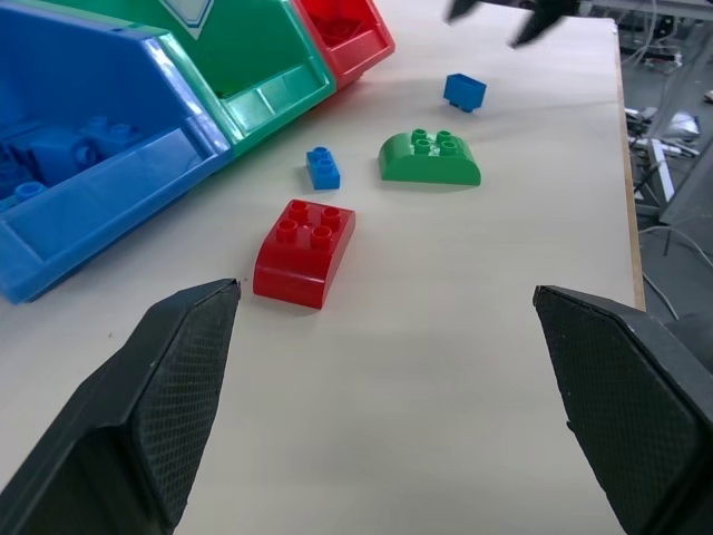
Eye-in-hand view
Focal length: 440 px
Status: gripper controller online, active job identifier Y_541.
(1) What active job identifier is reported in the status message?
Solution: Y_541
(2) Which is nearer to the camera, would you say: the spot at <396, 166> or the blue bin at pixel <78, 144>? Format: JSON
Solution: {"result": "blue bin at pixel <78, 144>"}
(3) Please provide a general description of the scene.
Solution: Several colourful toy building blocks lie on a white tabletop, beside a row of blue, green and red bins at the upper left. Two dark gripper fingers extend into view from the lower left and lower right. Cables and other equipment are visible beyond the right edge of the table.
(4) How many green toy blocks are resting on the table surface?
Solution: One green block.
